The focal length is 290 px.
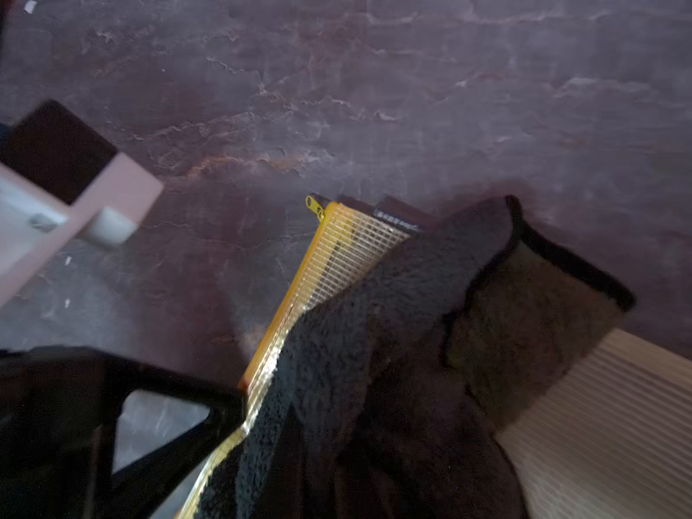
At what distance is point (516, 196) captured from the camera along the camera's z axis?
5.93 inches

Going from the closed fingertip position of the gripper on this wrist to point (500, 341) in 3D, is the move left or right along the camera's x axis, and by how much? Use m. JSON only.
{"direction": "right", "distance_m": 0.076}

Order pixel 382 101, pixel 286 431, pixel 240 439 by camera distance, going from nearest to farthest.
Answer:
pixel 286 431, pixel 240 439, pixel 382 101

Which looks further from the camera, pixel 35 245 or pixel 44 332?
pixel 44 332

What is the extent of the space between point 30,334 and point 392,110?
0.28m

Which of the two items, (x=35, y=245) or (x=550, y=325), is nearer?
(x=35, y=245)

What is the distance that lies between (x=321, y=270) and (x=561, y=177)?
12.4cm

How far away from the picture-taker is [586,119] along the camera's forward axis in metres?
0.15

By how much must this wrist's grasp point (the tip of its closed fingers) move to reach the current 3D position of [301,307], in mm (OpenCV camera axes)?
(-17, -26, 62)

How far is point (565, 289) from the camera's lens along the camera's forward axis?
138 millimetres

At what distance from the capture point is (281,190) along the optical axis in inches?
6.87

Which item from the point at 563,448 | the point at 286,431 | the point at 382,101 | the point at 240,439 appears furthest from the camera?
the point at 382,101

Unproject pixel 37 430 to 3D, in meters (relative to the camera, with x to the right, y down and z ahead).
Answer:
(-0.081, 0.042, 0.069)

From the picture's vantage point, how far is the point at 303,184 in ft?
0.57

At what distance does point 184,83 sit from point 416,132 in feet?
0.56

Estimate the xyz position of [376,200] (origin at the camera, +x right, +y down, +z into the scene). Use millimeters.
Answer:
(16, -30, 163)

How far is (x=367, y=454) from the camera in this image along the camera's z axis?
0.10 meters

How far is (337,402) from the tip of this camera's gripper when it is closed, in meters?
0.03

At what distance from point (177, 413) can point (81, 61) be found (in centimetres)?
28.8

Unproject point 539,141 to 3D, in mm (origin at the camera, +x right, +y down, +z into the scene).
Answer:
(95, -55, 154)

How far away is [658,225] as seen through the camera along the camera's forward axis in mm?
139

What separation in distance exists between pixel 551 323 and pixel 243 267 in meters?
0.15

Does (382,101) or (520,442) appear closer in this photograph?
(520,442)

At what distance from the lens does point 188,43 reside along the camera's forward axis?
211 millimetres

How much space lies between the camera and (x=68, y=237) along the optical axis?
9.4 cm

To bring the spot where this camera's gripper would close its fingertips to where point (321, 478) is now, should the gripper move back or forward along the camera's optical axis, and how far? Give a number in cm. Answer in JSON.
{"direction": "back", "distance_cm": 2.8}

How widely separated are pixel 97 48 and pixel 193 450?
308 mm
